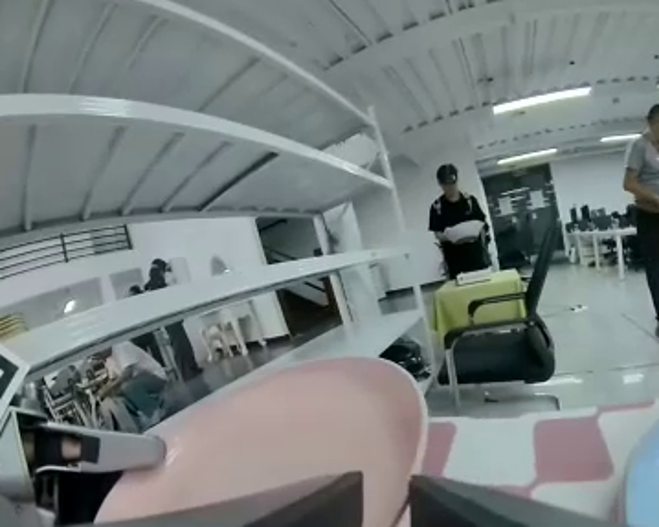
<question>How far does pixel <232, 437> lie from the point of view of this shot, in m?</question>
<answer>0.218 m.</answer>
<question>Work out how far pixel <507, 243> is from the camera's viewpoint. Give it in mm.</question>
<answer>4762 mm.</answer>
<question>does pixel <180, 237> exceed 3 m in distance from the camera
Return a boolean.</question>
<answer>True</answer>
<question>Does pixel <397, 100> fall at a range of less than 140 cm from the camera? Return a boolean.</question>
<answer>False</answer>
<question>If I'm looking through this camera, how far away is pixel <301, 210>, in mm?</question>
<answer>1902 mm.</answer>
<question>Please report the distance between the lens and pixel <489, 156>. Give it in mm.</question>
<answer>4841 mm.</answer>
